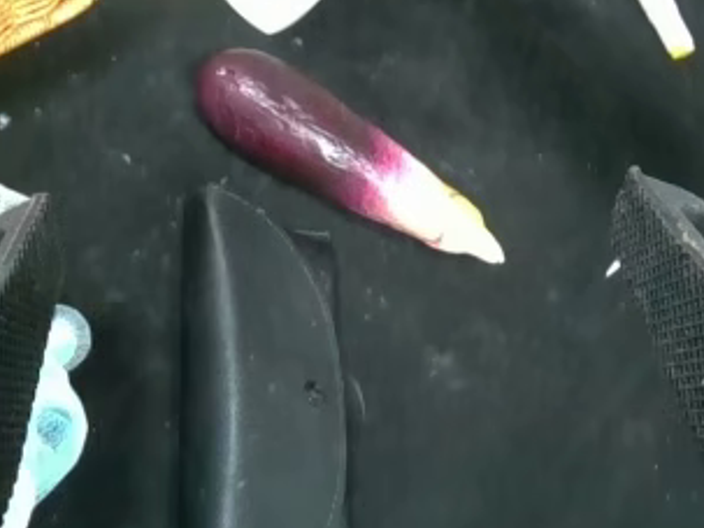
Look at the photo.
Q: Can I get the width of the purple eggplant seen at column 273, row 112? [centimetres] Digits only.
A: 4.0
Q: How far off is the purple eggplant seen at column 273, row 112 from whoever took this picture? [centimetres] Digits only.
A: 34.2
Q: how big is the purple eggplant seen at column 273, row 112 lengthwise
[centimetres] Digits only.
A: 17.6
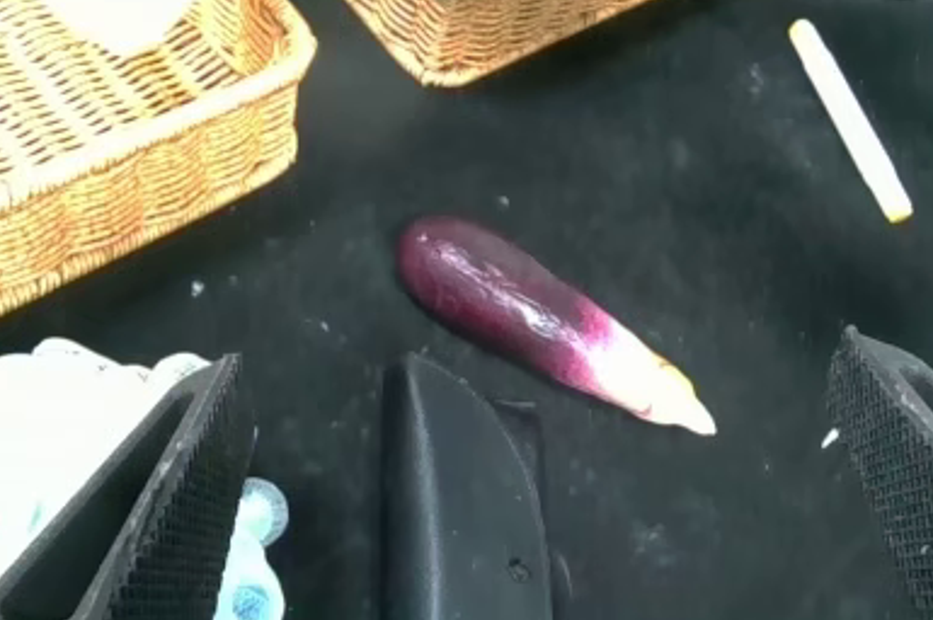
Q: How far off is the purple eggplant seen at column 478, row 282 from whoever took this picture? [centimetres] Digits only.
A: 34.5
